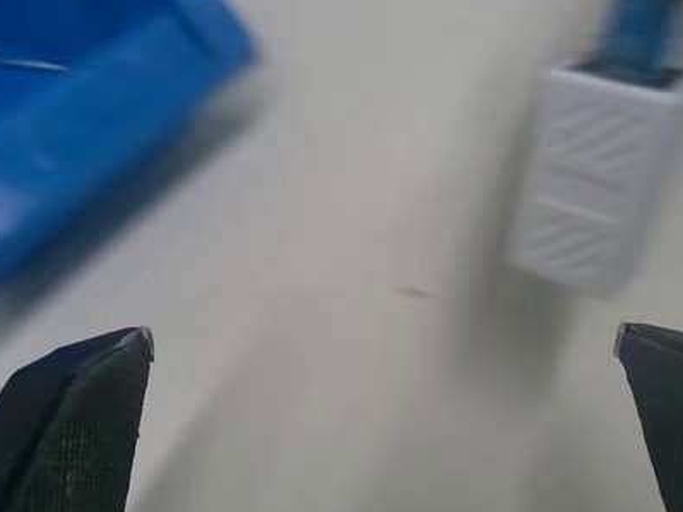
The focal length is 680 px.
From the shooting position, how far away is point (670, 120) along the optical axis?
10.7 cm

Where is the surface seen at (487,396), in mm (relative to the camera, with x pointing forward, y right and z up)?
(136, 29, -29)

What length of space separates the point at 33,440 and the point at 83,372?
0.037 feet

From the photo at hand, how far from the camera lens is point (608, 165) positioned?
11.4cm

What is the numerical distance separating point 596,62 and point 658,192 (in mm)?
25

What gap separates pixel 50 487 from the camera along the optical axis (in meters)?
0.065

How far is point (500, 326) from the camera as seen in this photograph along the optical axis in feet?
0.484

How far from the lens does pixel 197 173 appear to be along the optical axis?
0.182 m

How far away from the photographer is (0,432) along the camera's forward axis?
0.067 metres

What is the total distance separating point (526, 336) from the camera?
0.145 m

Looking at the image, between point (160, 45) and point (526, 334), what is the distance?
0.373ft

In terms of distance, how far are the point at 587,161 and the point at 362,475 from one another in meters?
0.069

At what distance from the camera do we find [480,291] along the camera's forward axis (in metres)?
0.153

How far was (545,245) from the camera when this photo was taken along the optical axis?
0.122m

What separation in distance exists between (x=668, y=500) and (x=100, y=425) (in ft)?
0.237

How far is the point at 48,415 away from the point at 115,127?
0.354ft

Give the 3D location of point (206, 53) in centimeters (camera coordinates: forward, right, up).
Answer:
(17.6, -3.5, 5.2)

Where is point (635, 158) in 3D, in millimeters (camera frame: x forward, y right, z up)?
(111, 48, 16)
